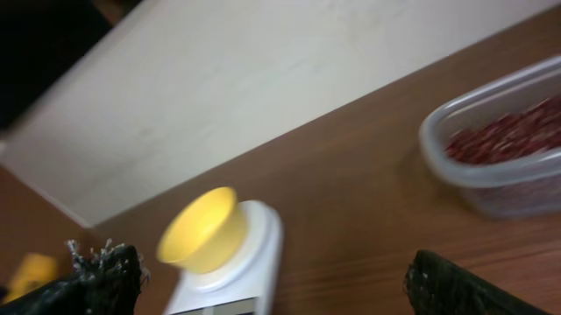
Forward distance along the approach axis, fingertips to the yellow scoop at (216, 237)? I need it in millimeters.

Approximately 181 millimeters.

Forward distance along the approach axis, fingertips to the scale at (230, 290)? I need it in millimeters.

Approximately 159 millimeters.

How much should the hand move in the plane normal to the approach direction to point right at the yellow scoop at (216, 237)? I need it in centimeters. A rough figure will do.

Left by 7 centimeters / down by 14 centimeters.

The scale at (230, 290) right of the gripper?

No.

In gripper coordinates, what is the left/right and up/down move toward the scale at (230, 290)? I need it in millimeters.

Left by 55 millimeters / down by 201 millimeters.

